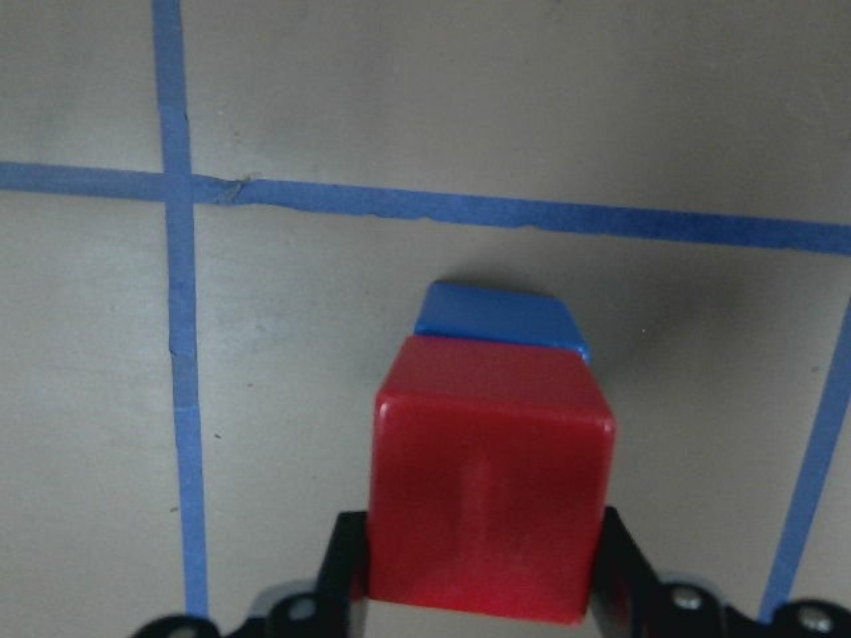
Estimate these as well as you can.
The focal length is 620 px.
**Looking at the picture, what's the actual width of the red block near (492, 479)?
(A) 29 mm
(B) 49 mm
(C) 17 mm**
(B)

**how far between the red block near (492, 479) and the blue block near (500, 315)
(A) 38 mm
(B) 130 mm
(C) 70 mm**
(C)

